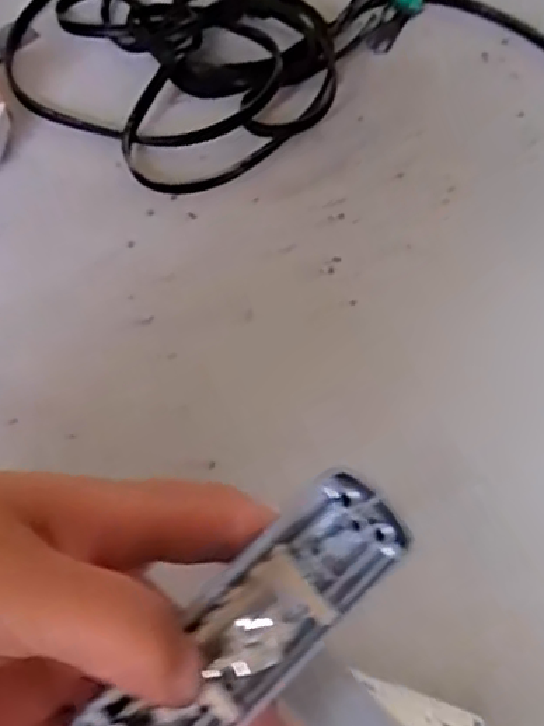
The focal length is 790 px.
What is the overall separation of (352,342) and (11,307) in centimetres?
41.4

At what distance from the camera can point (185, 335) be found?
0.94 meters

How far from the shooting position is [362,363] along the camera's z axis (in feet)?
3.02

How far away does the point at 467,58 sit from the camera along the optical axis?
1237 millimetres

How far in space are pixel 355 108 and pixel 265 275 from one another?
1.122ft

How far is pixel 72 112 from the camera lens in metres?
1.19

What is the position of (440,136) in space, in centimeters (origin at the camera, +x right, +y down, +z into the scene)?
(23.8, -31.8, 114.2)

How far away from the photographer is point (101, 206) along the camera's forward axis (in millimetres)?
1020

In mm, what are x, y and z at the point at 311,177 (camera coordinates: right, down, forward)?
(53, -247, 1074)

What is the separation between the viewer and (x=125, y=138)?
1.10 m

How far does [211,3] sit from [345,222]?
458mm

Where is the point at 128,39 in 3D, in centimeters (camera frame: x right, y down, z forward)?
(-21.7, -48.6, 122.8)

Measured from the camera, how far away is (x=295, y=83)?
3.828 feet

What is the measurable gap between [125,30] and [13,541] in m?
1.19

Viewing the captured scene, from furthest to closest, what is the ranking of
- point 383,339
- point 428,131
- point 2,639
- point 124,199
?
point 428,131
point 124,199
point 383,339
point 2,639

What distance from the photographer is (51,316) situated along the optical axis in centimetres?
95.4

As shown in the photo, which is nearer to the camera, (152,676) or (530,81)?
(152,676)

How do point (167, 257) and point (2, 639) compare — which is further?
point (167, 257)

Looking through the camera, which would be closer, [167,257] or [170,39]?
[167,257]

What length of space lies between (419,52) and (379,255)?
0.44 meters

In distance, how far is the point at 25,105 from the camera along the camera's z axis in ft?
3.91

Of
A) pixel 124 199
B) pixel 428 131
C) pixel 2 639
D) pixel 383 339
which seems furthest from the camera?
pixel 428 131

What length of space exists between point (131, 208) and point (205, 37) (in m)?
0.34
